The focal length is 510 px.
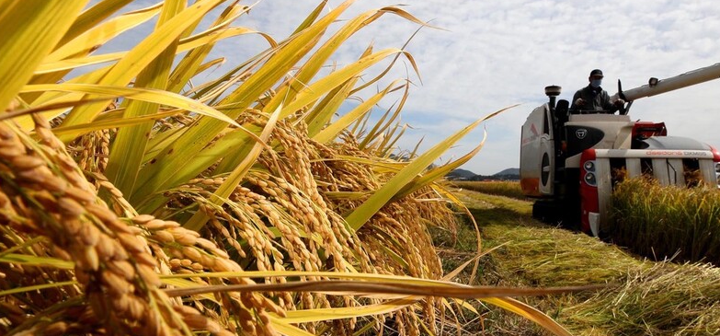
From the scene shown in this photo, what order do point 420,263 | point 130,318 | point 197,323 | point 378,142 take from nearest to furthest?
1. point 130,318
2. point 197,323
3. point 420,263
4. point 378,142

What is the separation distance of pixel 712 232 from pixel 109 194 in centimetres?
794

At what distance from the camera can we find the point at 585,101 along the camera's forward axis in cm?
1080

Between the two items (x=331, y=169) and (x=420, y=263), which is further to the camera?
(x=331, y=169)

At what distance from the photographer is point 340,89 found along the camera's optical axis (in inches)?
63.5

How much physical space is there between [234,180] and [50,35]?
415 millimetres

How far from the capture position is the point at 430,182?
1.65m

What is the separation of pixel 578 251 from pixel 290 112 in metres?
6.15

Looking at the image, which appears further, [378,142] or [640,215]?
[640,215]

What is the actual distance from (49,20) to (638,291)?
195 inches

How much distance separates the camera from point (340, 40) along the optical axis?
4.01 feet

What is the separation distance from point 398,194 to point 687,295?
3923 mm

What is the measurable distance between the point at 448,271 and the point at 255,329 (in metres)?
3.68

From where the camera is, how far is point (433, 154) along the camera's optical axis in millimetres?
1409

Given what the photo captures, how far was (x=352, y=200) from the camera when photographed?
1.52 m

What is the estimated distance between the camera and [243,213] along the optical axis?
828mm

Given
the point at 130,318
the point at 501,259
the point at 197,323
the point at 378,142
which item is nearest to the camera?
the point at 130,318

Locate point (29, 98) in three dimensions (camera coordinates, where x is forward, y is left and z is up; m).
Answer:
(0.75, 0.50, 0.10)

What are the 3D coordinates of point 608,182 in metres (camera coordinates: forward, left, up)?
(8.40, -3.96, -0.24)

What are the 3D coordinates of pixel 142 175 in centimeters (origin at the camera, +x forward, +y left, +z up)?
(100, 44, -1)

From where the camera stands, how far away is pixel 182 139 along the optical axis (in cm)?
100

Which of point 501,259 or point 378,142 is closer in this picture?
point 378,142

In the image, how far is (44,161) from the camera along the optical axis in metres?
0.40
